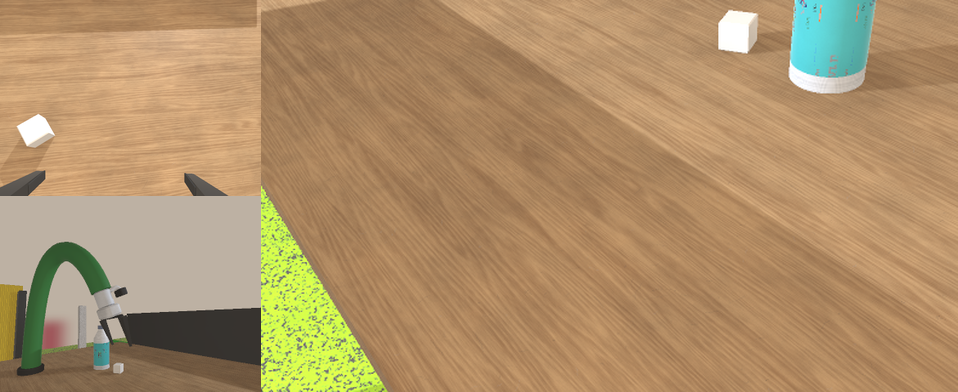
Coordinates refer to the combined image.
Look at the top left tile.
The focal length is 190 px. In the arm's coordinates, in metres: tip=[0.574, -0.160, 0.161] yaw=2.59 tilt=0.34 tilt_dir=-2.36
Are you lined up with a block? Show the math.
Block: pixel (35, 131)
Going straight down, the gripper lands at: (113, 169)
Error right in the picture ≈ -0.097 m
Error up in the picture ≈ 0.043 m
Picture right, in the arm's axes = (cos(yaw), sin(yaw)) = (cos(2.59), sin(2.59)) = (-0.852, 0.524)
Picture up, in the arm's axes = (-sin(yaw), cos(yaw)) = (-0.524, -0.852)
Move = error right × picture right + error up × picture up = -0.097 × (-0.852, 0.524) + 0.043 × (-0.524, -0.852) = (0.060, -0.087) m
Goal = tip + move = (0.574, -0.160) + (0.060, -0.087) = (0.634, -0.247) m
Length of the move = √(0.060² + (-0.087)²) = 0.106 m
Lined up (within 0.02 m)? 0.106 ≥ 0.02, so no
